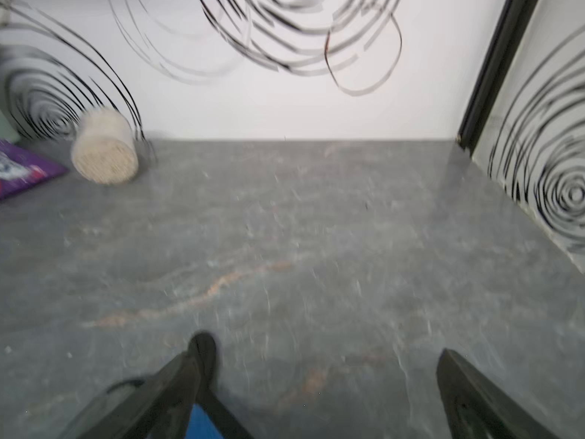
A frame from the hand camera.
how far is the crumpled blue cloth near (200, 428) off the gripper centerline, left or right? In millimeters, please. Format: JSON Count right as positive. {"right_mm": -68}
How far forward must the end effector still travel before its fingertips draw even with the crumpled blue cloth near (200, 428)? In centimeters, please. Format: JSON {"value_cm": 1.5}
